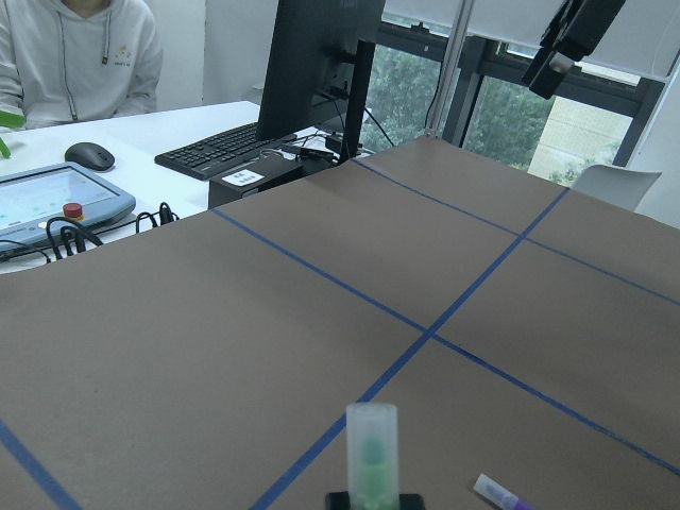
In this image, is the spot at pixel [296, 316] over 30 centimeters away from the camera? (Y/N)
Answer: Y
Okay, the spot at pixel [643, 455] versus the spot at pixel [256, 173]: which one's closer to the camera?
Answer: the spot at pixel [643, 455]
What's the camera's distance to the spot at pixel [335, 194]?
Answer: 93.3 centimeters
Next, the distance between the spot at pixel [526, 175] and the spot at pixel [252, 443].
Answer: 105.6 centimeters
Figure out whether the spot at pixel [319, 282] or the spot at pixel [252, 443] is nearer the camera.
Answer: the spot at pixel [252, 443]
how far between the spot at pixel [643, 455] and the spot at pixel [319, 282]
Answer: 41.8 centimeters
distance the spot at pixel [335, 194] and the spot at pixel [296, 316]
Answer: 38.6 centimeters
